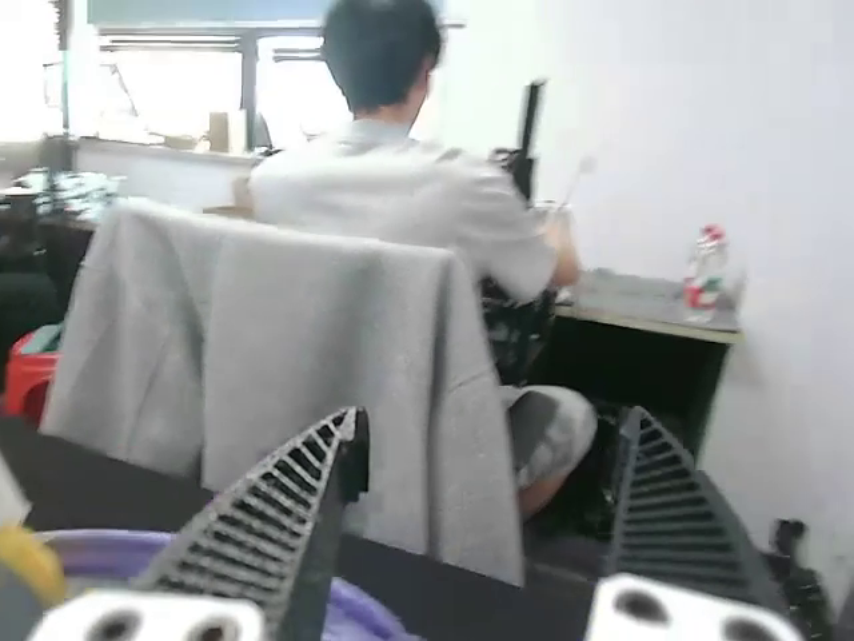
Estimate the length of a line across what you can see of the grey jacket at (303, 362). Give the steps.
True size: about 48.3 cm
Edges: (75, 291), (505, 425)
Size in pixels = sqrt((505 - 75)^2 + (425 - 291)^2) = 450 px
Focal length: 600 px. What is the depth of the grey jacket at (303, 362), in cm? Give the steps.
Depth = focal length * true size / size in pixels = 600 * 48.3 / 450 = 64.4 cm
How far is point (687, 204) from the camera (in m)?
1.616
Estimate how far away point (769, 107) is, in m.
1.475
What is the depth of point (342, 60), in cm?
83.9
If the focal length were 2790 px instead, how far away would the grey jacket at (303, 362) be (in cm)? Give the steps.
Depth = focal length * true size / size in pixels = 2790 * 48.3 / 450 = 299.5 cm
